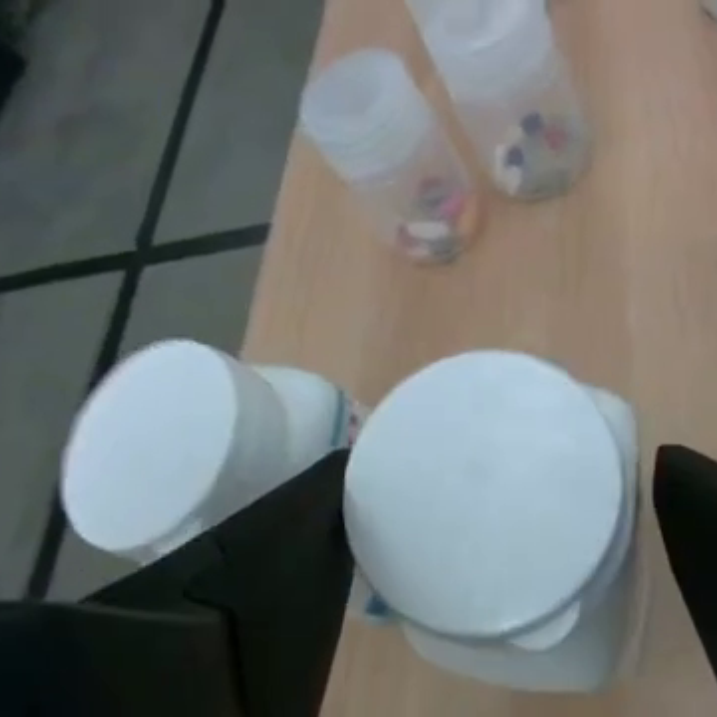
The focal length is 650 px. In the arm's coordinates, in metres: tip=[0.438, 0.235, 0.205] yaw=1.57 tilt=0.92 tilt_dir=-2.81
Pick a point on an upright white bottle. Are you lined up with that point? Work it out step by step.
Upright white bottle: at (488, 498)
Going straight down, the gripper lands at: (505, 478)
Gap right in the picture ≈ 0.003 m
Gap up in the picture ≈ -0.009 m
Picture right, in the arm's axes = (cos(yaw), sin(yaw)) = (cos(1.57), sin(1.57)) = (0.001, 1.000)
Picture up, in the arm's axes = (-sin(yaw), cos(yaw)) = (-1.000, 0.001)
Move = gap right * picture right + gap up * picture up = 0.003 * (0.001, 1.000) + (-0.009) * (-1.000, 0.001) = (0.009, 0.003) m
Target = tip + move = (0.438, 0.235) + (0.009, 0.003) = (0.447, 0.238) m
Length of the move = sqrt(0.009^2 + 0.003^2) = 0.009 m
Lined up (within 0.02 m)? 0.009 < 0.02, so yes
